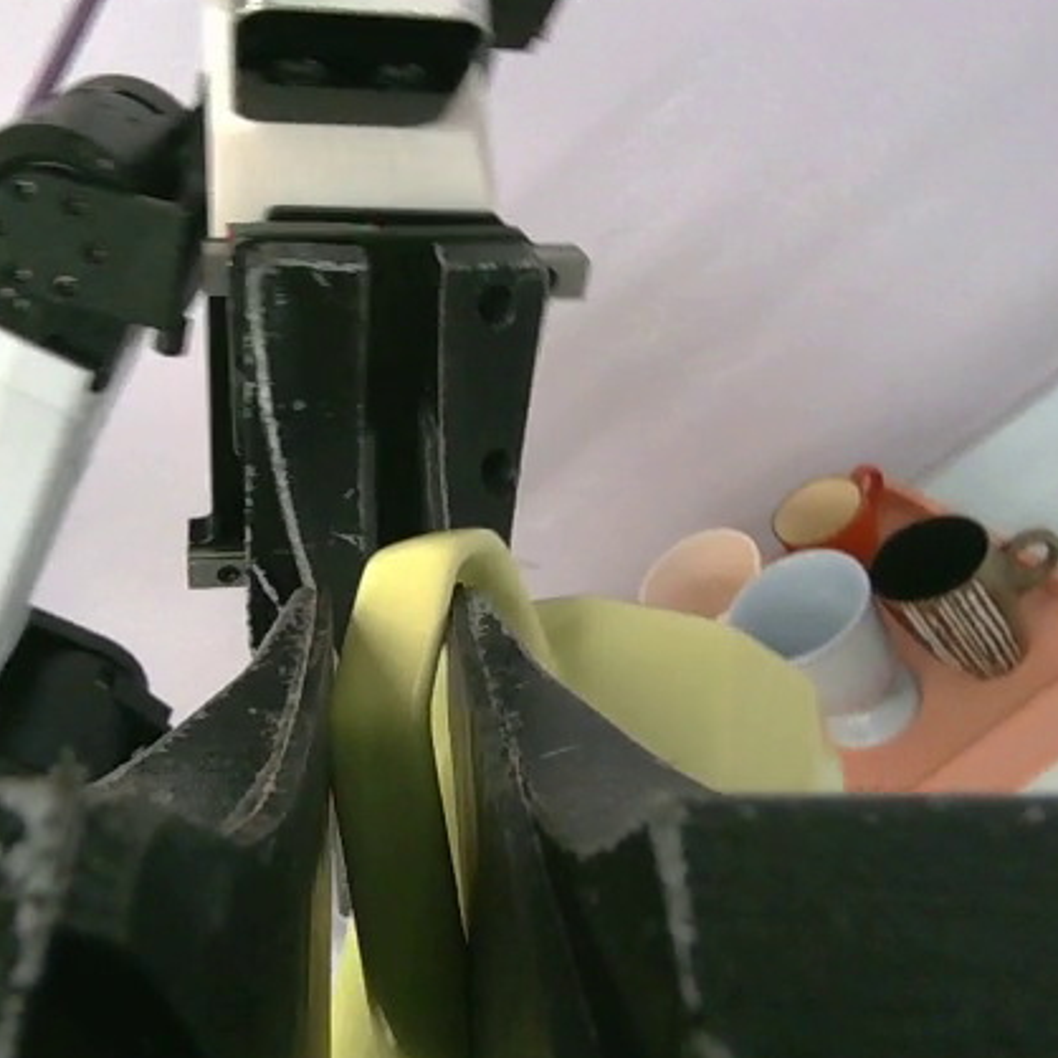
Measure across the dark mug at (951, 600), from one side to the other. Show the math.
Actual size ~ 7.8 cm
Edge pixels: (932, 655), (979, 524)
Size in pixels = sqrt((979 - 932)**2 + (655 - 524)**2) = 139 px
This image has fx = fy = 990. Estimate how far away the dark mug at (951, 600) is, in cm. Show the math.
Depth = focal length * actual size / size in pixels = 990 * 7.8 / 139 = 55.6 cm
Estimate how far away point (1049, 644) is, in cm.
56.0
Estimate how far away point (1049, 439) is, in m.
0.683
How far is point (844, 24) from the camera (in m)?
0.654
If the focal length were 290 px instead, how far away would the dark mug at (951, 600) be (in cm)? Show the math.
Depth = focal length * actual size / size in pixels = 290 * 7.8 / 139 = 16.3 cm
